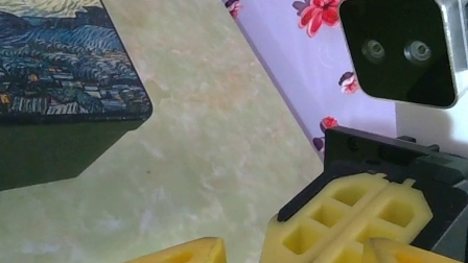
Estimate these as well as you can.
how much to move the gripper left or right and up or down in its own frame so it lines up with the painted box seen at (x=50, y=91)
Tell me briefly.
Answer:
It's 132 millimeters to the left and 29 millimeters down.
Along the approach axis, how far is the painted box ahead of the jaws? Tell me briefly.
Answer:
Approx. 124 millimeters.
